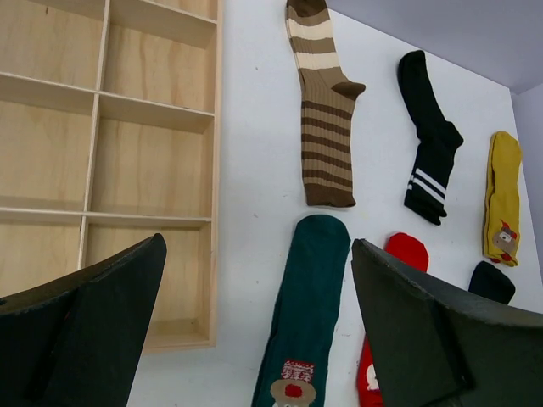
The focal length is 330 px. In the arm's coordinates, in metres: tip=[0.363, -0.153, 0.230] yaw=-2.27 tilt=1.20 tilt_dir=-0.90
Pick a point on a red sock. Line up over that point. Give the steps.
Red sock: at (402, 245)
Spot straight below the gripper: (166, 271)
Gap right in the image ~ 0.321 m
Gap up in the image ~ 0.050 m
Image right, in the arm's axes = (cos(yaw), sin(yaw)) = (cos(-2.27), sin(-2.27)) = (-0.644, -0.765)
Image up, in the arm's axes = (-sin(yaw), cos(yaw)) = (0.765, -0.644)
Move = gap right * image right + gap up * image up = 0.321 * (-0.644, -0.765) + 0.050 * (0.765, -0.644) = (-0.168, -0.278) m
Goal = tip + move = (0.363, -0.153) + (-0.168, -0.278) = (0.195, -0.431) m
Distance to move = sqrt((-0.168)**2 + (-0.278)**2) = 0.325 m
Lined up already (within 0.02 m)? 0.325 >= 0.02, so no
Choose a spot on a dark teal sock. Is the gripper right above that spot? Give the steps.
Dark teal sock: at (294, 362)
Spot straight below the gripper: (166, 271)
Gap right in the image ~ 0.147 m
Gap up in the image ~ -0.093 m
Image right, in the arm's axes = (cos(yaw), sin(yaw)) = (cos(-2.27), sin(-2.27)) = (-0.644, -0.765)
Image up, in the arm's axes = (-sin(yaw), cos(yaw)) = (0.765, -0.644)
Move = gap right * image right + gap up * image up = 0.147 * (-0.644, -0.765) + (-0.093) * (0.765, -0.644) = (-0.166, -0.053) m
Goal = tip + move = (0.363, -0.153) + (-0.166, -0.053) = (0.197, -0.206) m
Distance to move = sqrt((-0.166)**2 + (-0.053)**2) = 0.174 m
Lined up (within 0.02 m)? 0.174 >= 0.02, so no
